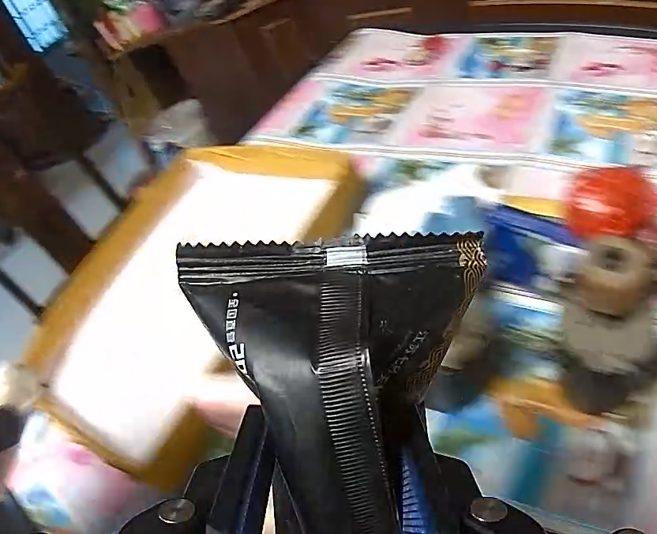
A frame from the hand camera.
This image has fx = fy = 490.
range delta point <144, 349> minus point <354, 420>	251mm
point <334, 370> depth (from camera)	83mm
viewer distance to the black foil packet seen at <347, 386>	82mm
